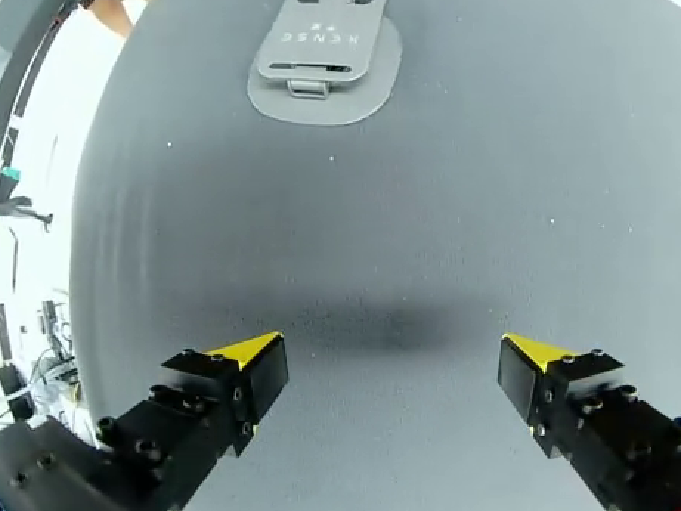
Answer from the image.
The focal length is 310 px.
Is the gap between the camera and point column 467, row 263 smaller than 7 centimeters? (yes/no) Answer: no
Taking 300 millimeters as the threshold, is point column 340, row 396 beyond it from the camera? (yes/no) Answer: no
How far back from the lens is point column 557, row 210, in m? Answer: 0.129 meters
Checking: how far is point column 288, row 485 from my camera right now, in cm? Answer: 14.6 centimeters
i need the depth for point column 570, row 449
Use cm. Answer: 4.8 centimeters
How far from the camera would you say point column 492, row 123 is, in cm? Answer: 13.5 centimeters
